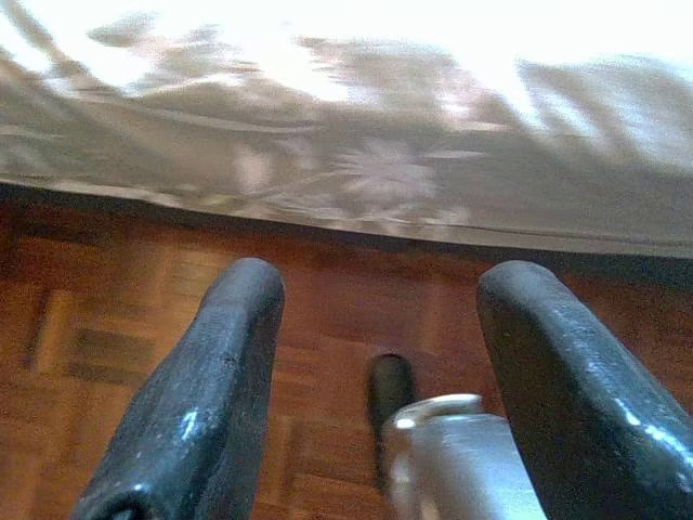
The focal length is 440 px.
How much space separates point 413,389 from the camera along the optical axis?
2.108 feet

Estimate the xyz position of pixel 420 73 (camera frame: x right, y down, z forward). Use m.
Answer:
(0.050, -0.123, 0.282)

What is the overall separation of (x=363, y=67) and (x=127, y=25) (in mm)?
164

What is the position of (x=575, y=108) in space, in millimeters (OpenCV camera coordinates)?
(151, -100, 280)

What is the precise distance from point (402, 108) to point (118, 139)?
0.730 ft

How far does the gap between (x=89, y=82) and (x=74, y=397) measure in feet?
1.834

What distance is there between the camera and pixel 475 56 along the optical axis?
0.909 ft

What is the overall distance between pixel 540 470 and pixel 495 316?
0.032 metres

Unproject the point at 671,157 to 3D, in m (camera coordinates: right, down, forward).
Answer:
(0.218, -0.069, 0.284)

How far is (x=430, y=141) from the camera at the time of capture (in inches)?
12.08

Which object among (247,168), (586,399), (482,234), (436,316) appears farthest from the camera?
(436,316)

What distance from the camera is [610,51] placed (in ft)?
0.891

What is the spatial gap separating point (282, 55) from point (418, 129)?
10.4cm

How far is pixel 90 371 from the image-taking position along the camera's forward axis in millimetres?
682

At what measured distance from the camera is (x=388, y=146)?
32.0 cm

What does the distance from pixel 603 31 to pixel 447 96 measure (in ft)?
0.345

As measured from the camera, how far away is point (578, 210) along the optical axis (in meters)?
0.344

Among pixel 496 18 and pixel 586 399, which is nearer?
pixel 586 399

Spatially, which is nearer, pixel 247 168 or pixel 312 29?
pixel 312 29

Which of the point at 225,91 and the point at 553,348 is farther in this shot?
the point at 225,91

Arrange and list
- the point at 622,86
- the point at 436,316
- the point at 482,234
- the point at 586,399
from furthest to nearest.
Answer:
the point at 436,316
the point at 482,234
the point at 622,86
the point at 586,399

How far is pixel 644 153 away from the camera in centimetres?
28.5

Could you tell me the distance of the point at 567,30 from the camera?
0.900ft
